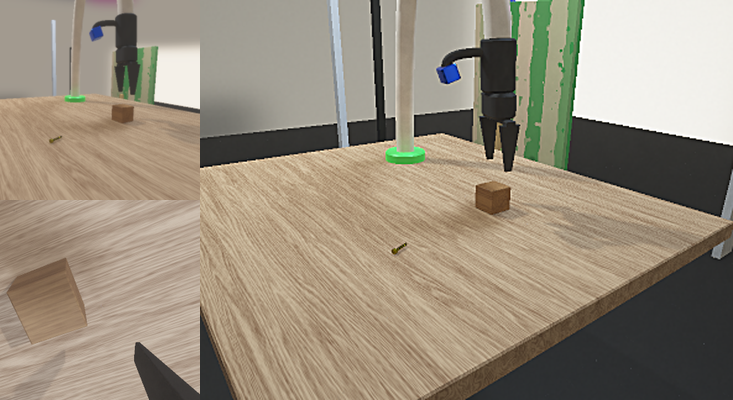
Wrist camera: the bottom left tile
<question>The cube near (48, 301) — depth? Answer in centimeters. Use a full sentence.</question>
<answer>Along the camera's viewing axis, the cube near (48, 301) is 17.0cm out.</answer>
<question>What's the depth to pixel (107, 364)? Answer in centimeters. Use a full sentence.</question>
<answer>Pixel (107, 364) has a depth from the camera of 23.9cm.</answer>
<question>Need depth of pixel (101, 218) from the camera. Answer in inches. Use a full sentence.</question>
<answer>In this image, the depth of pixel (101, 218) is roughly 7.7in.</answer>
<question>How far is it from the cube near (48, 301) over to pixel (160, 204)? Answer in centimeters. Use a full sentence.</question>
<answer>The segment joining the cube near (48, 301) and pixel (160, 204) has a length of 10.3cm.</answer>
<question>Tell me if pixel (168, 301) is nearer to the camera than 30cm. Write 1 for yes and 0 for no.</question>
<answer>1</answer>
